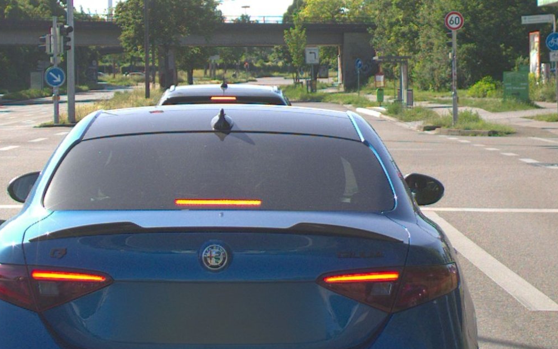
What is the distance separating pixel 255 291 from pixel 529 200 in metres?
18.7

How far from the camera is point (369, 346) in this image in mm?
6197

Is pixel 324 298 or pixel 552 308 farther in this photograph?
pixel 552 308

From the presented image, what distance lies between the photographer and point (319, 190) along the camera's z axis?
657cm

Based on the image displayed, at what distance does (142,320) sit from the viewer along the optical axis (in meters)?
6.08

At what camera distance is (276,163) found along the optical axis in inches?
267

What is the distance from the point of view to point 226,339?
20.2 feet

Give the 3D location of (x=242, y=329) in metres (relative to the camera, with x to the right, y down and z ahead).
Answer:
(-0.12, 0.50, 6.19)

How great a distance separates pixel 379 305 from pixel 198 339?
60 cm

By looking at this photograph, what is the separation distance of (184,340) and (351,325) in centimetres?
54

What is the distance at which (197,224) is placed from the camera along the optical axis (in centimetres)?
642

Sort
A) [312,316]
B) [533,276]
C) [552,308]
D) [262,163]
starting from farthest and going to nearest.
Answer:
1. [533,276]
2. [552,308]
3. [262,163]
4. [312,316]

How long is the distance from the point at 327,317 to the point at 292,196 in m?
0.56

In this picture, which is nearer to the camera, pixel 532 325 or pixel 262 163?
pixel 262 163

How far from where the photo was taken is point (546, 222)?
20.8m

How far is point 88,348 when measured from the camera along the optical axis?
6183 mm

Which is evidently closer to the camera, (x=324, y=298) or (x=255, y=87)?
(x=324, y=298)

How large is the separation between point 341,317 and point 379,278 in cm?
18

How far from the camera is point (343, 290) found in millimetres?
6269

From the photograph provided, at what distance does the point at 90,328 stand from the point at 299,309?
679 millimetres

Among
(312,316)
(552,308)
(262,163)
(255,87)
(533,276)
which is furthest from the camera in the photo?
(255,87)

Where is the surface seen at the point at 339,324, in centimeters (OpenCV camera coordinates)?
(19, 48, 614)

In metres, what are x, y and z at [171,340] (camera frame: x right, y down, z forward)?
(-0.34, 0.53, 6.15)
